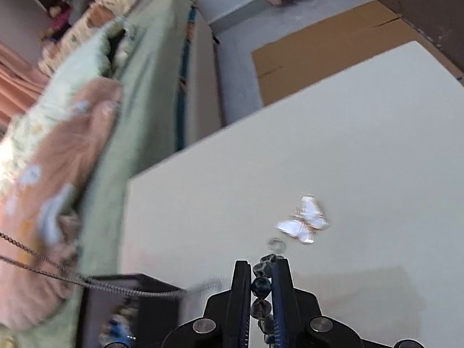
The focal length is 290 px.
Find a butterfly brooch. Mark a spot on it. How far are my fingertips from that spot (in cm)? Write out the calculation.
Where the fingertips would meet: pixel (261, 275), depth ≈ 12.9 cm
Butterfly brooch: pixel (307, 221), depth ≈ 24.3 cm
Forward = object depth - fingertip depth = 24.3 - 12.9 = 11.4 cm
Right of the fingertips ≈ 4.0 cm
Down from the fingertips ≈ -1.5 cm
Total distance = √(forward² + right² + down²) = √(11.4² + 4.0² + (-1.5)²) = 12.2 cm
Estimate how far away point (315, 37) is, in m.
1.106
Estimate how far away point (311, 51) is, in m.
1.066
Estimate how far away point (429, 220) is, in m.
0.191
